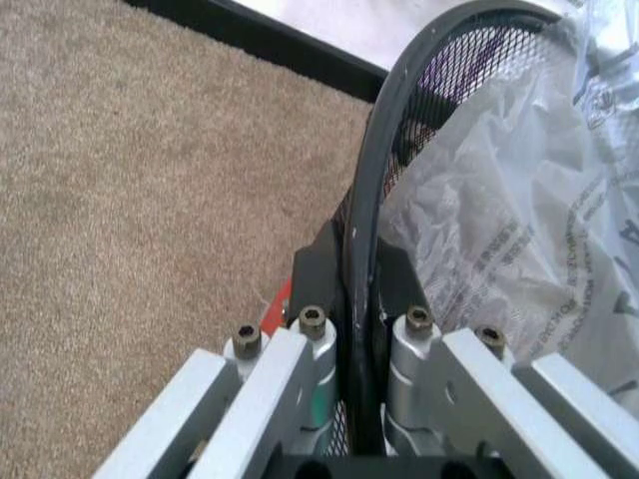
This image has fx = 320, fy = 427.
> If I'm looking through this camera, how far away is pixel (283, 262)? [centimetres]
39.0
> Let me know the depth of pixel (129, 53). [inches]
14.6
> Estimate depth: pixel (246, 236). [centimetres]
37.9
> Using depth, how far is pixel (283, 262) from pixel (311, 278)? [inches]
11.2
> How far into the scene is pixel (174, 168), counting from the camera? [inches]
14.3
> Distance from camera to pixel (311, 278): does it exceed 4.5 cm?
Yep.
